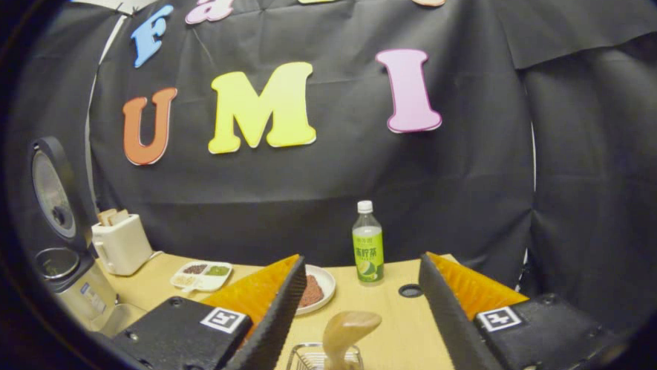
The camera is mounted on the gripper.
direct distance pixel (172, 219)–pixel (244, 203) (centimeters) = 31.8
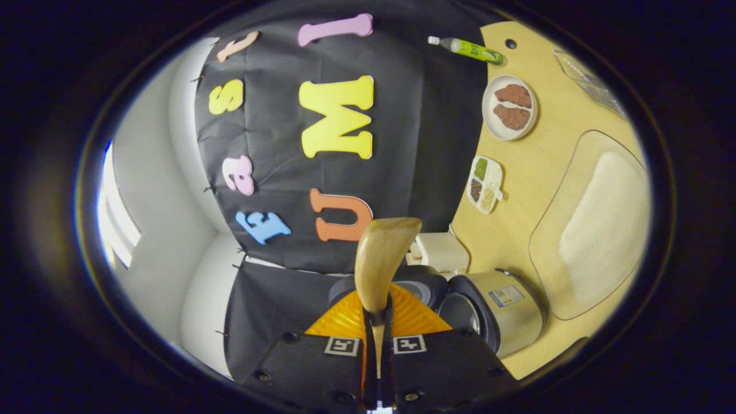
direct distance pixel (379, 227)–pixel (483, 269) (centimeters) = 57.6
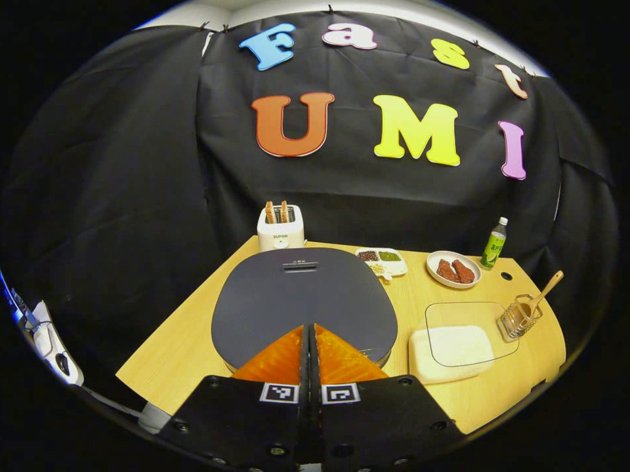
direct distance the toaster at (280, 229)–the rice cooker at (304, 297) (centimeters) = 34.6
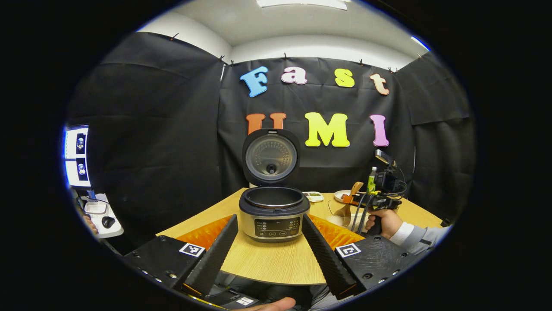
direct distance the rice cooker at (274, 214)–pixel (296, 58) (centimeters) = 145.2
